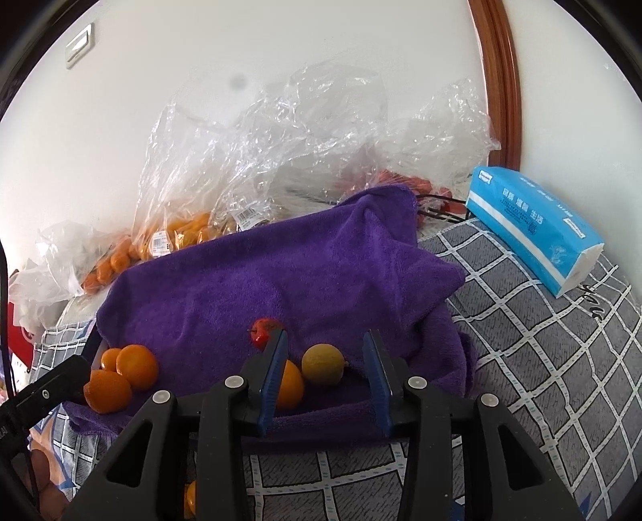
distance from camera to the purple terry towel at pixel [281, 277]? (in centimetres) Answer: Approximately 23.5 cm.
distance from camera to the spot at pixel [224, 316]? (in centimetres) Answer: Approximately 20.7 cm.
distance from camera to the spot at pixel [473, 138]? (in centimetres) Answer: Approximately 27.8 cm.
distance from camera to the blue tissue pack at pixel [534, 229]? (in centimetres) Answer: Approximately 15.9 cm.
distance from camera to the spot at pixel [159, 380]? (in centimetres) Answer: Approximately 15.9 cm.
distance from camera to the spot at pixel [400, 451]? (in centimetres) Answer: Approximately 10.6 cm.
